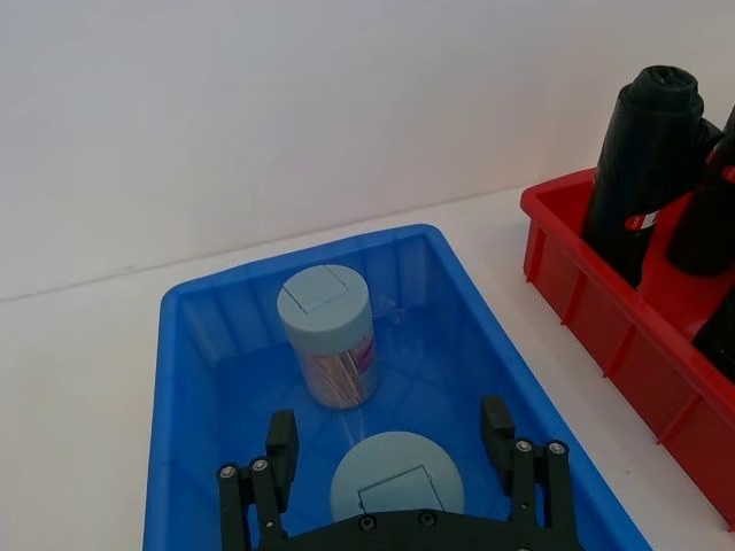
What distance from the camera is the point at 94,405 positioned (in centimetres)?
29.7

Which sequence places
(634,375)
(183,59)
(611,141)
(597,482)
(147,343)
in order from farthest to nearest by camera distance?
(147,343) → (183,59) → (634,375) → (611,141) → (597,482)

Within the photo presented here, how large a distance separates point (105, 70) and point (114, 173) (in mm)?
74

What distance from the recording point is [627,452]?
0.25 meters

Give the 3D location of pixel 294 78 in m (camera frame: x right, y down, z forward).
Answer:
(-0.053, -0.135, 0.320)

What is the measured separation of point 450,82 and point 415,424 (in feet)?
0.84

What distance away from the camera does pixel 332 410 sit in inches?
10.88

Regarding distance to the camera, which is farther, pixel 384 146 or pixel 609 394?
pixel 384 146

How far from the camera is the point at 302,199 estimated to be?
38.7cm

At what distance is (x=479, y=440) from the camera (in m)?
0.26

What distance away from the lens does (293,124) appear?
34.2 centimetres

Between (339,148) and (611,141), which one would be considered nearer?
(611,141)

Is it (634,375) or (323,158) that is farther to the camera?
(323,158)

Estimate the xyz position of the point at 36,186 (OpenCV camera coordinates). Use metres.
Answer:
(-0.237, -0.059, 0.319)

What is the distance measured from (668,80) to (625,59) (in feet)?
0.67

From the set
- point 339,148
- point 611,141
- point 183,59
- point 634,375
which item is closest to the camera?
point 611,141

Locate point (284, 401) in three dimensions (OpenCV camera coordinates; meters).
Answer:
(-0.053, 0.083, 0.284)

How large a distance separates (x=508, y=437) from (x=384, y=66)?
0.900ft

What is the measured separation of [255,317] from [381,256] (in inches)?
3.65

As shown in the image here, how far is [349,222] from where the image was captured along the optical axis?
0.42 meters

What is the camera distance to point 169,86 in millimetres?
301

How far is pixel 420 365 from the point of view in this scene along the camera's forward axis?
296 millimetres

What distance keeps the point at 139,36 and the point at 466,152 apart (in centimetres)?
26.3
